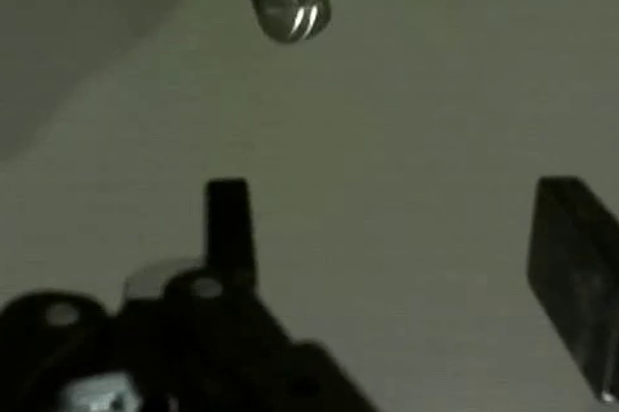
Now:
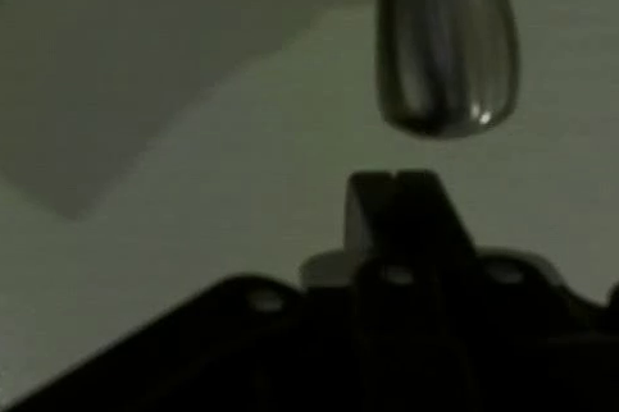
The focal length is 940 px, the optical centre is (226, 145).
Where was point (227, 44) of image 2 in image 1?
[169, 96]
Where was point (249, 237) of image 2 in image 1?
[194, 217]
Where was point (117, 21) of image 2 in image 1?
[100, 87]
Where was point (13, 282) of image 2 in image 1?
[47, 253]
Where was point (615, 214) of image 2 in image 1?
[433, 190]
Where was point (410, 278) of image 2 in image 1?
on the gripper
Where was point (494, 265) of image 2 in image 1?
on the gripper
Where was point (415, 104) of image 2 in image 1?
moved
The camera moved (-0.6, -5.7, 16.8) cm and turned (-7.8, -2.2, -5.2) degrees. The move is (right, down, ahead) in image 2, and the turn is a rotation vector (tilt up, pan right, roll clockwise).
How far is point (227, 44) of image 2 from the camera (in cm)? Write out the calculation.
Same point in image 1: (169, 96)
Lens distortion: small
Without the rotation = (169, 96) rotated by (7.8, 2.2, 5.2) degrees = (215, -37)
Shift in y = -37 − 44 = -81 px
Pixels from centre = -37 − 145 = -182 px
Depth = (focal length × move down − pixels from centre × move ahead) ÷ shift = (940 × (-5.7) − (-182) × 16.8) ÷ (-81) = (-5358 − (-3057.6)) ÷ (-81) = -2300.4 ÷ (-81) = 28.4 cm
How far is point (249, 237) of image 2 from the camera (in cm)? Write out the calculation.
Same point in image 1: (194, 217)
Lens distortion: small
Without the rotation = (194, 217) rotated by (7.8, 2.2, 5.2) degrees = (230, 87)
Shift in y = 87 − 237 = -150 px
Pixels from centre = 87 − 145 = -58 px
Depth = (focal length × move down − pixels from centre × move ahead) ÷ shift = (940 × (-5.7) − (-58) × 16.8) ÷ (-150) = (-5358 − (-974.4)) ÷ (-150) = -4383.6 ÷ (-150) = 29.2 cm
